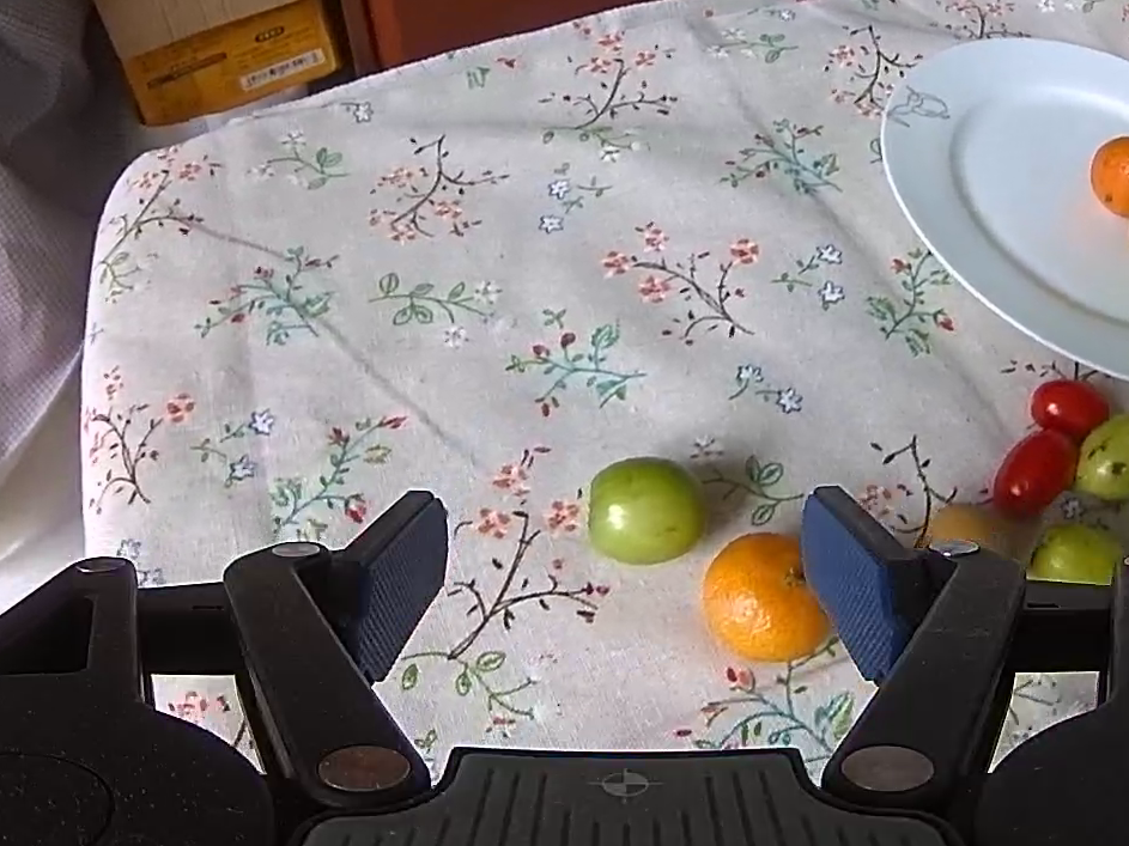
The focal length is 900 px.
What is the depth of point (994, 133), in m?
0.358
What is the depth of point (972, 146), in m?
0.351
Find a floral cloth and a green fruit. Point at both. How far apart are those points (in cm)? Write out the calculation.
Floral cloth: pixel (490, 273), depth ≈ 31.5 cm
Green fruit: pixel (642, 505), depth ≈ 22.6 cm
Difference in the image plane ≈ 8.1 cm
Depth difference = 31.5 − 22.6 = 8.9 cm
Straight-line distance = √(difference in the image plane² + depth difference²) = √(8.1² + 8.9²) = 12.0 cm
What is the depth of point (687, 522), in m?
0.227
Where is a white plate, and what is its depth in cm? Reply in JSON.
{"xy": [995, 127], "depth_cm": 36.1}
